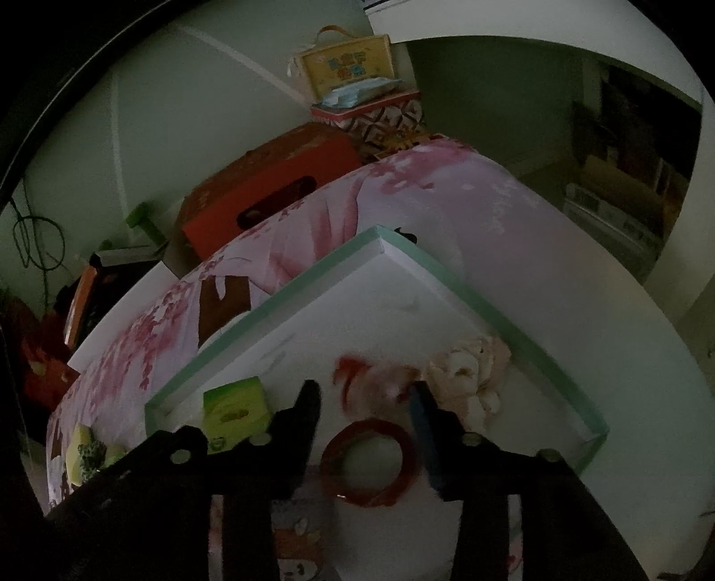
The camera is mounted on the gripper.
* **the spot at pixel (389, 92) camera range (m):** 0.418
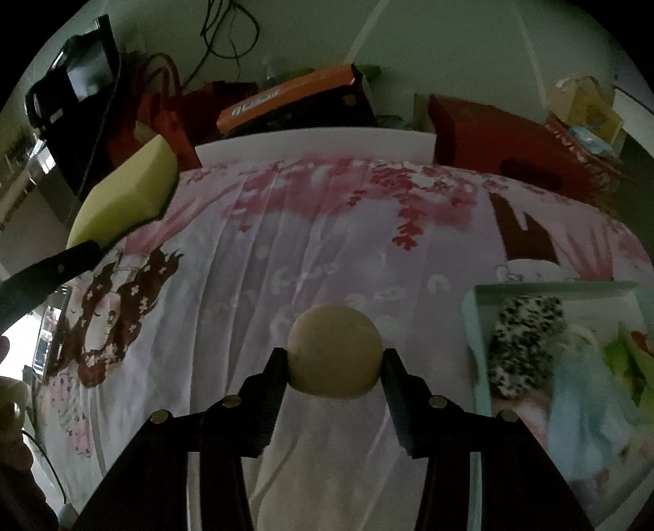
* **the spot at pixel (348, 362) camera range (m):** 0.107
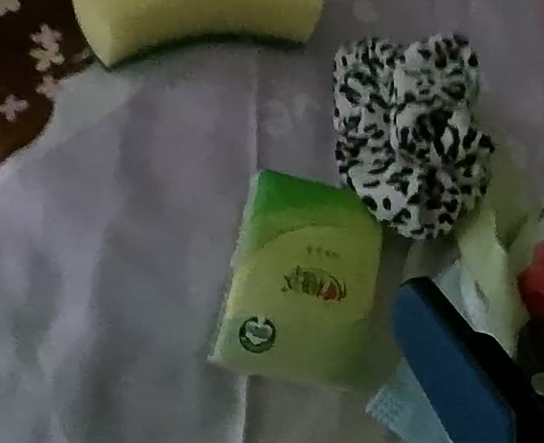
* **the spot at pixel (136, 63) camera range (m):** 0.173
